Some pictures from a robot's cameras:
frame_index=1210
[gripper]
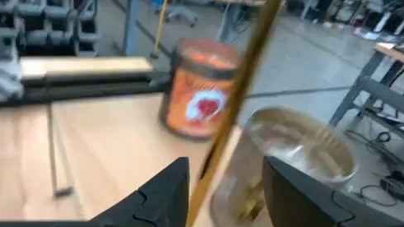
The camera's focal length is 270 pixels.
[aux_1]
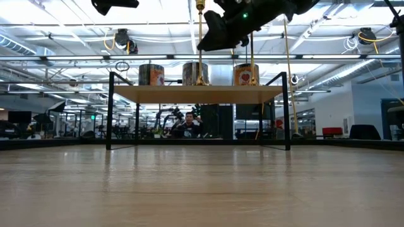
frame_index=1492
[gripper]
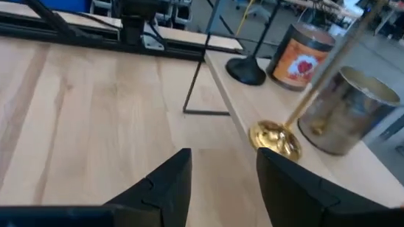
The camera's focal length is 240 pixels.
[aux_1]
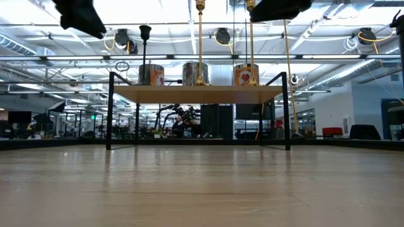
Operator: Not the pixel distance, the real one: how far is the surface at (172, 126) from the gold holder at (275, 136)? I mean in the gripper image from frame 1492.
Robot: 24.2 centimeters
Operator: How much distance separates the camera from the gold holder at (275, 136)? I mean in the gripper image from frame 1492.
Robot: 27.3 centimeters
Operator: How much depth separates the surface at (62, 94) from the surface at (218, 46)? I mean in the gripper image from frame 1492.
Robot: 31.6 centimeters
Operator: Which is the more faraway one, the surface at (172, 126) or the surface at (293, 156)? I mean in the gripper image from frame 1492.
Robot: the surface at (172, 126)
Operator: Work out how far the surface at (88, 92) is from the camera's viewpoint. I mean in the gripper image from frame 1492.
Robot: 46.8 centimeters
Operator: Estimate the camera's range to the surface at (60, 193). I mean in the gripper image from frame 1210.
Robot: 35.5 centimeters
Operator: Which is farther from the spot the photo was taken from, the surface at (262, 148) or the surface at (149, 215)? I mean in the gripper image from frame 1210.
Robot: the surface at (262, 148)
